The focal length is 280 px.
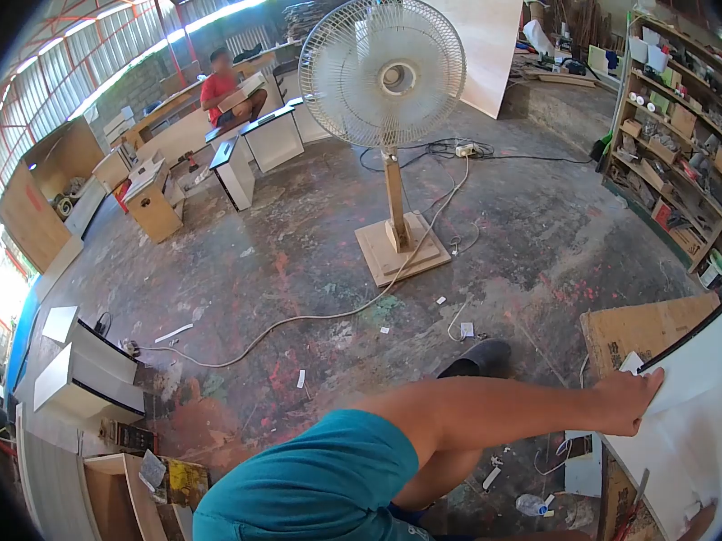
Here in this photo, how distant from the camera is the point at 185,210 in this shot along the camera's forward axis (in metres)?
1.873

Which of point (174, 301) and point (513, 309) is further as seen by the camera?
point (174, 301)

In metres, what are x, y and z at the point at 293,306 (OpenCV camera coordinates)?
(-0.276, 0.146, 1.107)

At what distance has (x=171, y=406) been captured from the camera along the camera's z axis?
0.921 meters

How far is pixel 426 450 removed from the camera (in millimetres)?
259

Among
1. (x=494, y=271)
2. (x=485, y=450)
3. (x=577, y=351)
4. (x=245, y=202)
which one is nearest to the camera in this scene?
(x=485, y=450)

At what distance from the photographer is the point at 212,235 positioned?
61.60 inches

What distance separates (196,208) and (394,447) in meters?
2.164

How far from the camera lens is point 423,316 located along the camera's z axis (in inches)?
37.92

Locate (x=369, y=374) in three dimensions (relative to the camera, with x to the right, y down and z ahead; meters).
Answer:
(0.026, 0.342, 0.870)

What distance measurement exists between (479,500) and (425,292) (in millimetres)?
767

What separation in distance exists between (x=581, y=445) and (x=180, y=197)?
9.431 ft

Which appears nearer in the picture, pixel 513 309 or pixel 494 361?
pixel 494 361

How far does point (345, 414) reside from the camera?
0.264m

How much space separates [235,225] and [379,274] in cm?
101.0

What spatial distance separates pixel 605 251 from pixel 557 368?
67.9 centimetres

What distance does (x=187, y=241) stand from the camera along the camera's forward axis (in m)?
1.596

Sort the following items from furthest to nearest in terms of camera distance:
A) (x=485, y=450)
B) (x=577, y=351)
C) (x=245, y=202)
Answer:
(x=245, y=202) → (x=577, y=351) → (x=485, y=450)

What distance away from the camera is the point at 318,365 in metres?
0.933

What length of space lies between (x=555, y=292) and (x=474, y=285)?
1.117 ft

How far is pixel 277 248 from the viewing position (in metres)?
1.342

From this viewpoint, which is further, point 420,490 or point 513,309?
point 513,309

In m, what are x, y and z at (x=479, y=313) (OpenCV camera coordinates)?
(0.420, 0.152, 0.914)
